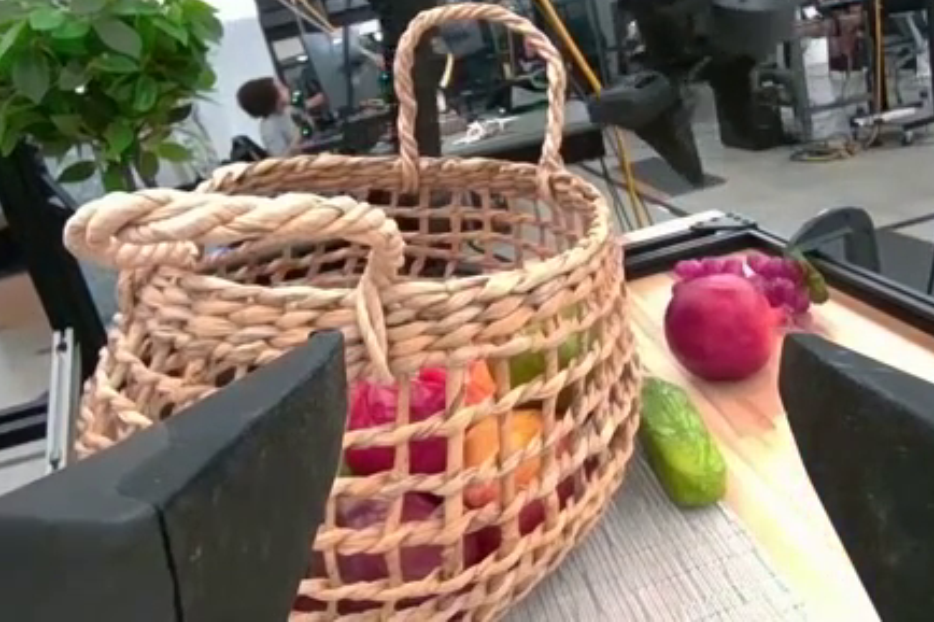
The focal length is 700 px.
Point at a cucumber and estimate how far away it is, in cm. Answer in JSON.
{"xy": [674, 435], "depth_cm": 40.6}
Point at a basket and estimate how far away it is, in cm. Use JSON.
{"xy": [459, 313], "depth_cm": 25.3}
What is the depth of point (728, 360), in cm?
50.1
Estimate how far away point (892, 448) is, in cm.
8.0
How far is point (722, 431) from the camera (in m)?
0.460
